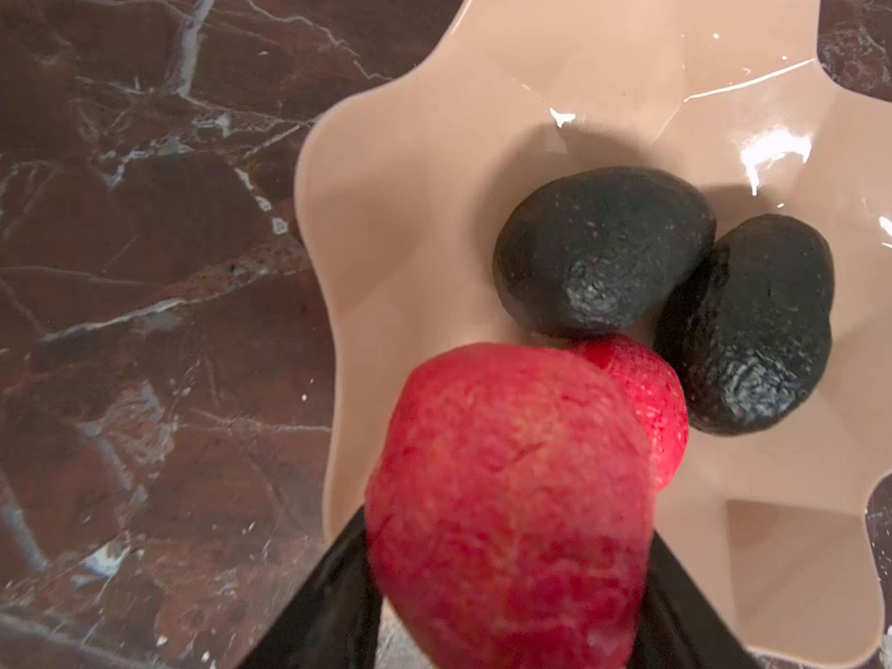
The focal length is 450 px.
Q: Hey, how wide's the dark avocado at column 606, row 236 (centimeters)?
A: 5.1
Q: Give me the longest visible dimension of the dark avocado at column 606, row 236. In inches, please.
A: 3.3
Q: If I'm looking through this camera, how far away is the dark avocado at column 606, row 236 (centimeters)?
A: 14.6
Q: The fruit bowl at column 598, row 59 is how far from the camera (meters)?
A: 0.174
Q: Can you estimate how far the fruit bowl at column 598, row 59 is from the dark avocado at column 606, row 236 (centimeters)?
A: 7.3
